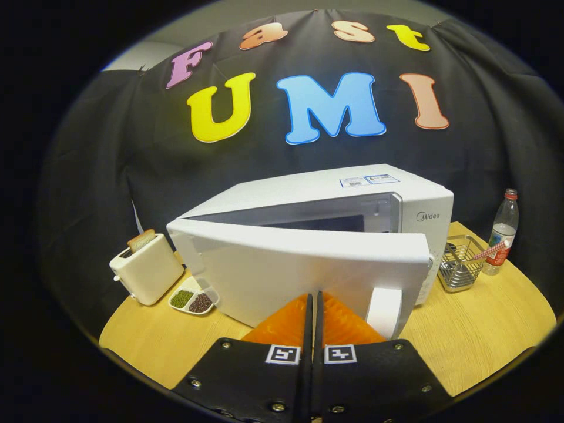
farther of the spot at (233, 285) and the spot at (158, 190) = spot at (158, 190)
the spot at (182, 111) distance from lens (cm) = 64.2
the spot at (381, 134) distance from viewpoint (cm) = 53.4
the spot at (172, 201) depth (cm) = 75.0
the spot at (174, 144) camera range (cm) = 68.2
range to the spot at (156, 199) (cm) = 75.5
